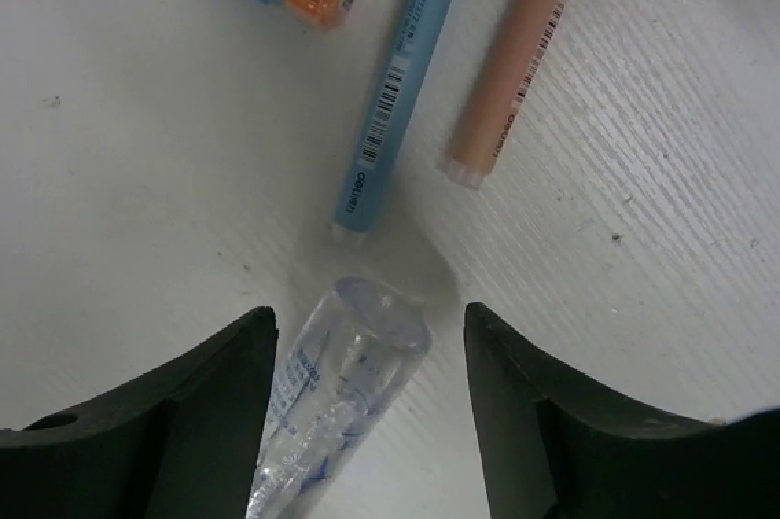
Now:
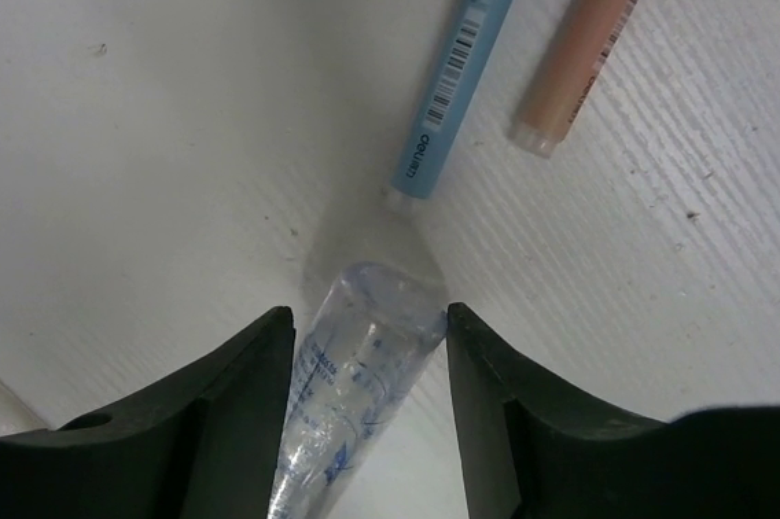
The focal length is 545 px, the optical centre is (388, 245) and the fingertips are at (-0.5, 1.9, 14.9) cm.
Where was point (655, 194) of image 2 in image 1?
[582, 218]
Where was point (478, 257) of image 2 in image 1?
[421, 284]
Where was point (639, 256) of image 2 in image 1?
[571, 276]
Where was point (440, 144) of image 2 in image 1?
[375, 181]
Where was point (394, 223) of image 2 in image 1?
[340, 255]
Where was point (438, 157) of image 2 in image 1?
[375, 193]
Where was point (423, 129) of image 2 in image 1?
[359, 167]
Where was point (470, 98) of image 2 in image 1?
[402, 137]
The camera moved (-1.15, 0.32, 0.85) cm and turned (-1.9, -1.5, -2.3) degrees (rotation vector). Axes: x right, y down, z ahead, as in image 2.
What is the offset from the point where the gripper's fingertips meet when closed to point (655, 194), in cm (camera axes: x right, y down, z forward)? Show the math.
Match in image 1: (582, 218)
Lens distortion: small
Corrected for the turn = (582, 218) rotated by (1.9, 1.5, 2.3) degrees = (600, 208)
Shift in x = 600 - 655 = -55 px
Pixels from centre = 600 - 388 = 212 px
Depth = (focal length * move right - pixels from centre * move ahead) / shift = (545 * (-1.15) - 212 * 0.85) / (-55) = (-626.75 - 180.2) / (-55) = -806.95 / (-55) = 14.7 cm
Right of the camera = (x - centre x) * depth / focal length = (655 - 388) * 14.7 / 545 = 7.2 cm
Down from the camera = (y - centre y) * depth / focal length = (194 - 245) * 14.7 / 545 = -1.4 cm
Offset = (right, down, depth) - fingertips = (7.2, -1.4, 14.7) - (-0.5, 1.9, 14.9) = (7.7, -3.3, -0.2) cm
Between the fingers? no
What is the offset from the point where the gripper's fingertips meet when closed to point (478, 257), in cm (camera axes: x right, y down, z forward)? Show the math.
Match in image 1: (421, 284)
Lens distortion: small
Corrected for the turn = (421, 284) rotated by (1.9, 1.5, 2.3) degrees = (434, 268)
Shift in x = 434 - 478 = -44 px
Pixels from centre = 434 - 388 = 46 px
Depth = (focal length * move right - pixels from centre * move ahead) / shift = (545 * (-1.15) - 46 * 0.85) / (-44) = (-626.75 - 39.1) / (-44) = -665.85 / (-44) = 15.1 cm
Right of the camera = (x - centre x) * depth / focal length = (478 - 388) * 15.1 / 545 = 2.5 cm
Down from the camera = (y - centre y) * depth / focal length = (257 - 245) * 15.1 / 545 = 0.3 cm
Offset = (right, down, depth) - fingertips = (2.5, 0.3, 15.1) - (-0.5, 1.9, 14.9) = (3.0, -1.6, 0.2) cm
Between the fingers? maybe
